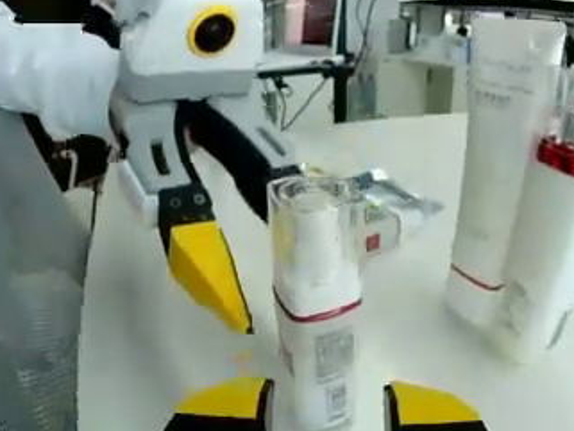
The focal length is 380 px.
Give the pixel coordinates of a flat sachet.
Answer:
(396, 201)

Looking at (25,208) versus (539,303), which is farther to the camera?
(25,208)

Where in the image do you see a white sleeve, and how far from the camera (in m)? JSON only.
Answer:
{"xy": [33, 67], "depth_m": 0.246}

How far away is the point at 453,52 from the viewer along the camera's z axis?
284.3 cm

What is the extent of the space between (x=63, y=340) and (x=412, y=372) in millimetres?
270

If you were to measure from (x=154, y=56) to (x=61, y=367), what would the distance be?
23.5cm

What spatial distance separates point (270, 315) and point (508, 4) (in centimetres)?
579.0

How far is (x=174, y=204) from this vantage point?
0.526 ft

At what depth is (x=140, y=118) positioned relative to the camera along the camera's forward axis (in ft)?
0.603

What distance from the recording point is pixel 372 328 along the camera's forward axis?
22.9cm

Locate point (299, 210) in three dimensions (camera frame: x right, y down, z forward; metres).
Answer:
(0.004, -0.002, 0.117)

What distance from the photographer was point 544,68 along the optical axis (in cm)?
14.3

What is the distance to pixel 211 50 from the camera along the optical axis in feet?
0.595

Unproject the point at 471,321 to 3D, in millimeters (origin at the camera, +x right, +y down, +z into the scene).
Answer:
(120, 71, 222)

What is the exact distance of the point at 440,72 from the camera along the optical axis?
3322 millimetres

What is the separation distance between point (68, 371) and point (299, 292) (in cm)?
22.7

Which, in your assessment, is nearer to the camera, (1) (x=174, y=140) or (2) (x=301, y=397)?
(2) (x=301, y=397)

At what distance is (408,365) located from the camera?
0.649 feet

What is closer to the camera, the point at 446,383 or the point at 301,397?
the point at 301,397
